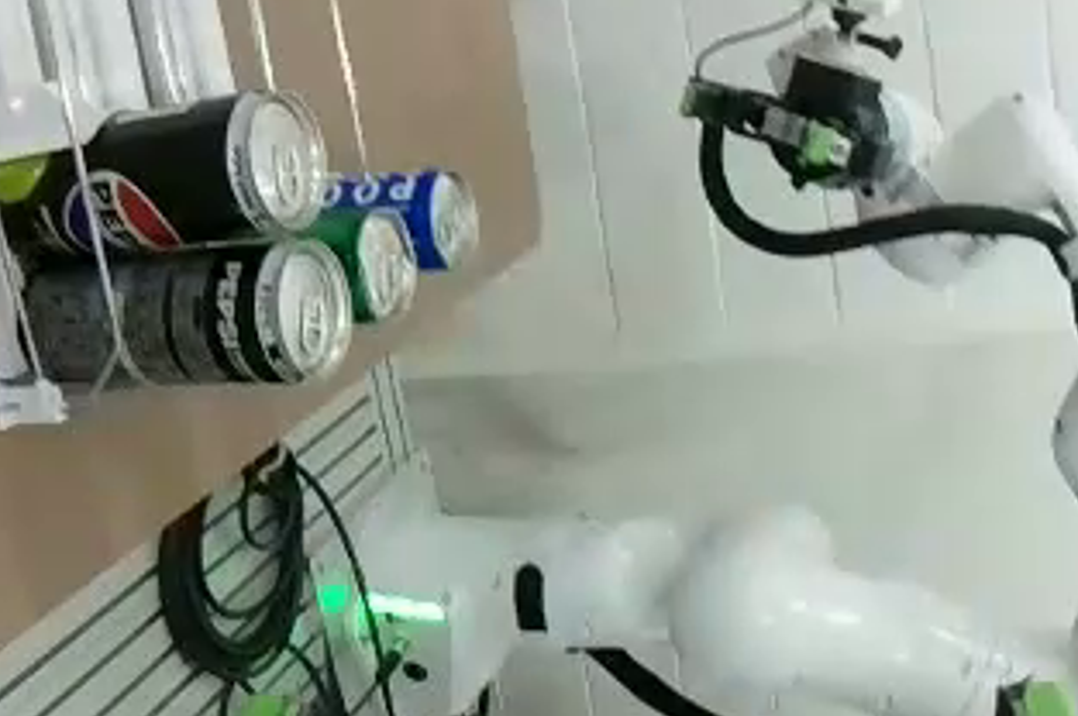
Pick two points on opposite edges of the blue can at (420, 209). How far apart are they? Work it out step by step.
True size ≈ 6.3 cm
Edges: (367, 176), (474, 244)
Apparent size = sqrt((474 - 367)^2 + (244 - 176)^2) = 127 px
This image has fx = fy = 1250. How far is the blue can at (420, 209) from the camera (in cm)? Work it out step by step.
Depth = focal length * true size / apparent size = 1250 * 6.3 / 127 = 62.0 cm
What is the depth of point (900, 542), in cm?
198.1
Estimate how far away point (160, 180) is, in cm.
45.0
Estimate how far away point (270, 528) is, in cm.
94.8
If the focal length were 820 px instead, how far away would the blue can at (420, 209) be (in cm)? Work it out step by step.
Depth = focal length * true size / apparent size = 820 * 6.3 / 127 = 40.7 cm
